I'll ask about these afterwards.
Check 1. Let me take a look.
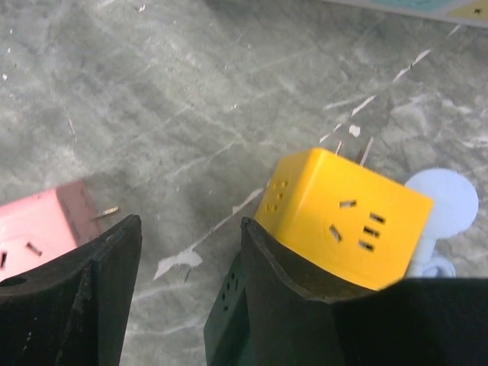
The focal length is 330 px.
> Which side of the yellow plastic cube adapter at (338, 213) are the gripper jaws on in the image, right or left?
left
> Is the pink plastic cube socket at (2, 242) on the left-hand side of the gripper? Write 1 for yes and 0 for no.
1
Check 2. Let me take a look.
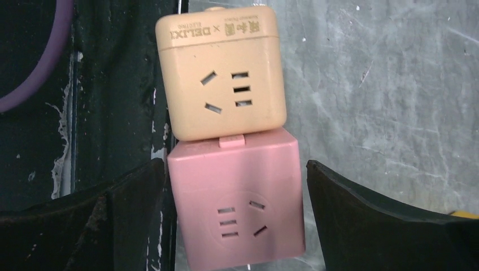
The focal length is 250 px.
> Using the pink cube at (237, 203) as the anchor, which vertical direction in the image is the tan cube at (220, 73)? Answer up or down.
up
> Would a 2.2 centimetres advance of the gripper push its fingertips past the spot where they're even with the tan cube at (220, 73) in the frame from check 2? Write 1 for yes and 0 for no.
1
